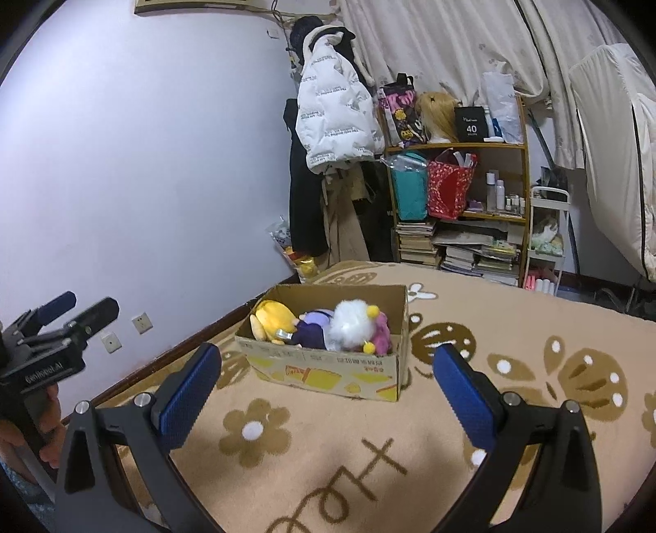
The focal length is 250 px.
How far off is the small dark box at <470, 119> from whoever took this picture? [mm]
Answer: 814 mm
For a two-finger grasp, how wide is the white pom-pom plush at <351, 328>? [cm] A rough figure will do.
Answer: 6 cm
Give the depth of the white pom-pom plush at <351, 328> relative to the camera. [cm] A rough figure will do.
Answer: 30 cm
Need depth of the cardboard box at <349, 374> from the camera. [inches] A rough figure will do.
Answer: 12 in
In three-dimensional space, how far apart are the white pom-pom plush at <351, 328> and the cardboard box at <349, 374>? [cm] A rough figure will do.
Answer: 7 cm
